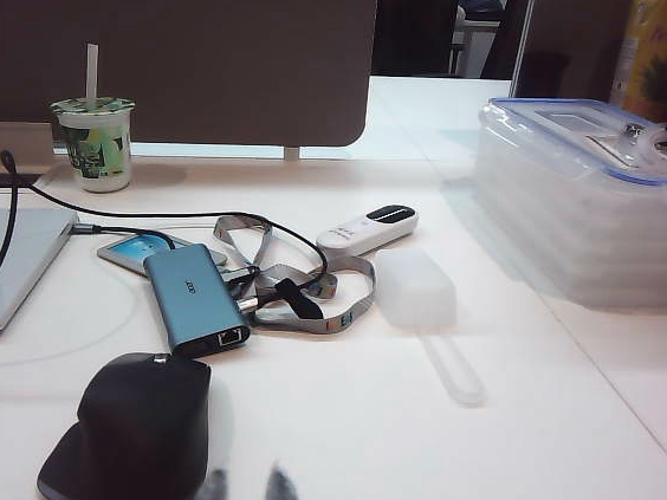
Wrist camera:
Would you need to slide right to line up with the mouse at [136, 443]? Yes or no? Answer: no
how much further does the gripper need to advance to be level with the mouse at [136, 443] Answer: about 4 in
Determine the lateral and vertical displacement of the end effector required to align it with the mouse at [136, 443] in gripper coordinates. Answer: left by 3 in, down by 5 in
